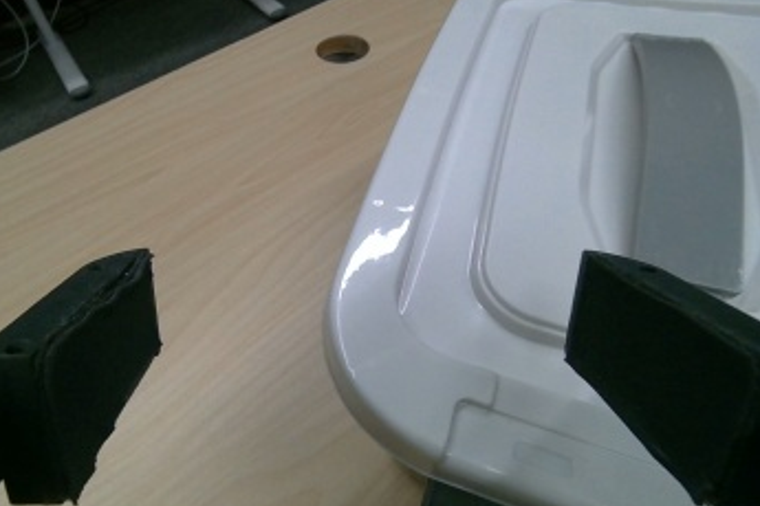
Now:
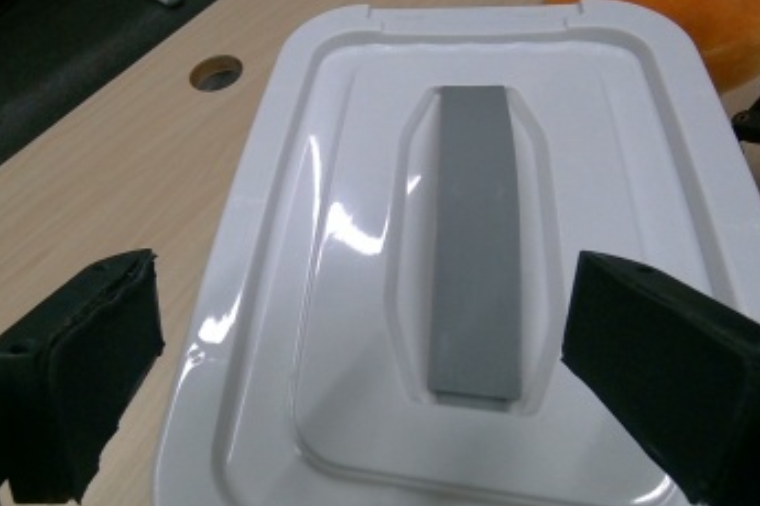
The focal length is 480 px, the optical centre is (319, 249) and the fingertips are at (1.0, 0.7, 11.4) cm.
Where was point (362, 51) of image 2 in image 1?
[544, 2]
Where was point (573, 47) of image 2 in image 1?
out of view
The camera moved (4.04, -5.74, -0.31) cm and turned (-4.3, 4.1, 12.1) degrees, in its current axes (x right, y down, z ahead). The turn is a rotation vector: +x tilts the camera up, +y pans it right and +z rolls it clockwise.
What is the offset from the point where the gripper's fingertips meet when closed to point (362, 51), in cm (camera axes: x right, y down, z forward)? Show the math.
Match in image 1: (544, 2)
Lens distortion: small
Corrected for the turn = (544, 2) rotated by (4.3, -4.1, -12.1) degrees = (452, -77)
Parallax in y = -77 - 51 = -128 px
Pixels from centre = -77 - 249 = -326 px
Depth = (focal length * move down - pixels from centre * move ahead) / parallax = (480 * (-5.74) - (-326) * (-0.31)) / (-128) = (-2755.2 - 101.06) / (-128) = -2856.26 / (-128) = 22.3 cm
Right of the camera = (x - centre x) * depth / focal length = (362 - 319) * 22.3 / 480 = 2.0 cm
Down from the camera = (y - centre y) * depth / focal length = (51 - 249) * 22.3 / 480 = -9.2 cm
Offset = (right, down, depth) - fingertips = (2.0, -9.2, 22.3) - (1.0, 0.7, 11.4) = (1.0, -9.9, 10.9) cm
Between the fingers? no
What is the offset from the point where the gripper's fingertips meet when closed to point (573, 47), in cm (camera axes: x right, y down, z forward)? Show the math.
Match in image 1: out of view, so can't triangulate
Depth ~ 20.4 cm
Right of the camera ~ 10.9 cm
Down from the camera ~ -8.7 cm
Offset = (right, down, depth) - fingertips = (10.9, -8.7, 20.4) - (1.0, 0.7, 11.4) = (9.9, -9.4, 9.0) cm
Between the fingers? no
